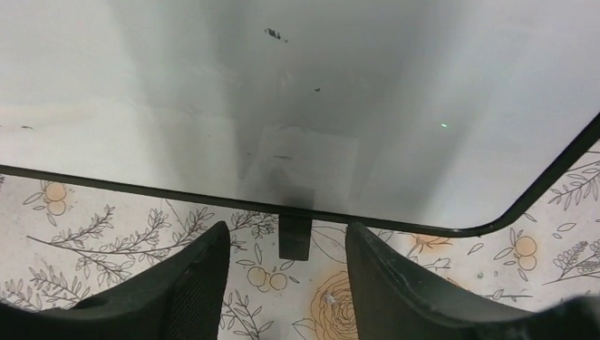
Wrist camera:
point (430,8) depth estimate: 0.085 m
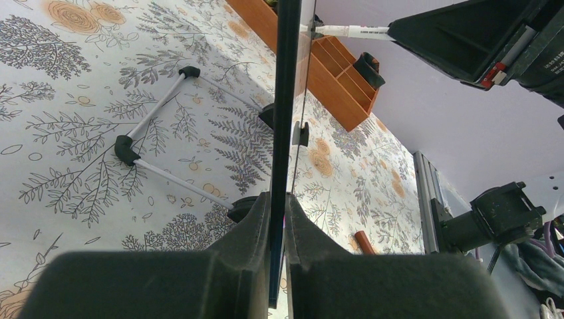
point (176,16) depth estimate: 0.393 m
